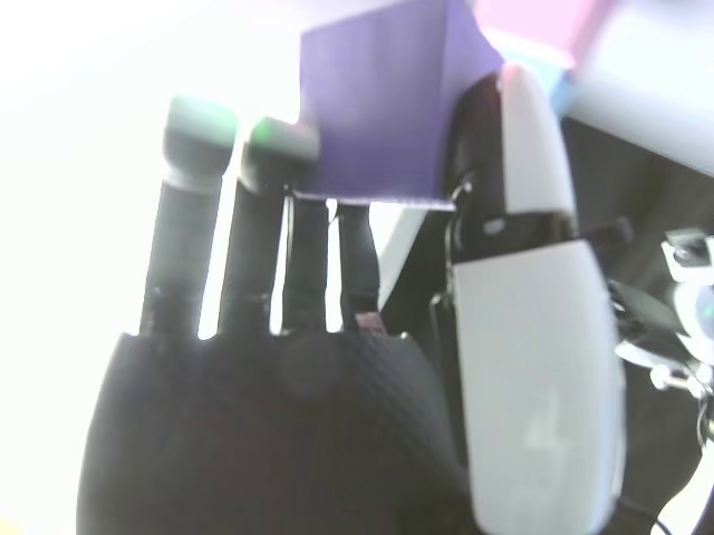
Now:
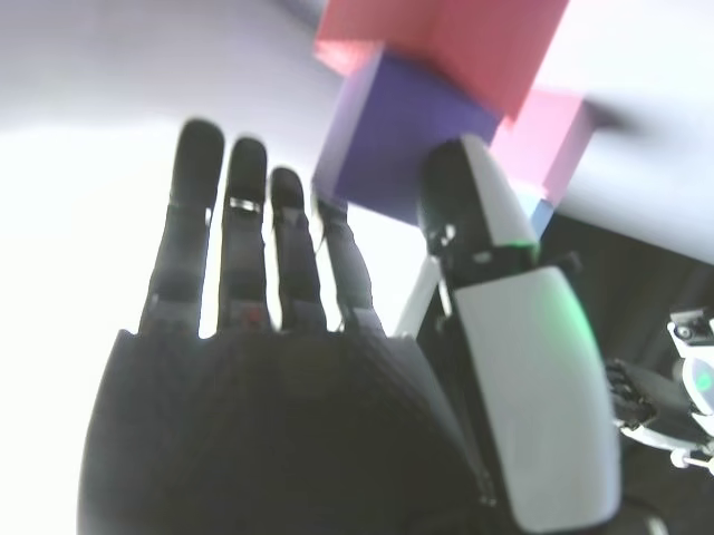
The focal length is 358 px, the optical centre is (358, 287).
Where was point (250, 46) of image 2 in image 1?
out of view
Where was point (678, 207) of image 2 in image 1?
[709, 104]
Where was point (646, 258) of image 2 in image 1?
[657, 170]
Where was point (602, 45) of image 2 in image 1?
out of view
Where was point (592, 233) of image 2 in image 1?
[605, 141]
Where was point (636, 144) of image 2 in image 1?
[681, 9]
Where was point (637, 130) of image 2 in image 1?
out of view
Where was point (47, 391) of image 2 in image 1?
[5, 283]
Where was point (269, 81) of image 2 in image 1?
out of view
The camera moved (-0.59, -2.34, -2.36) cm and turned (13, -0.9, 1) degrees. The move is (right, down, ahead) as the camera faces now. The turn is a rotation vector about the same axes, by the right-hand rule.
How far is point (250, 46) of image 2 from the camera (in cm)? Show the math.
In image 1: out of view, so can't triangulate
Estimated depth ≈ 25.7 cm
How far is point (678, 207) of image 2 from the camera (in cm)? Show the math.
In image 1: (709, 104)
Lens distortion: too large to triangulate
Estimated depth ≈ 39.5 cm
